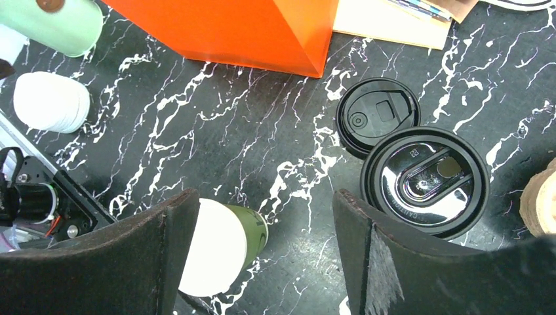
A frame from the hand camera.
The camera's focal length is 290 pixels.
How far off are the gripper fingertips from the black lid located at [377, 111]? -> 0.199 m.
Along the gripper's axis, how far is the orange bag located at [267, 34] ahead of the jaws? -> 0.171 m.
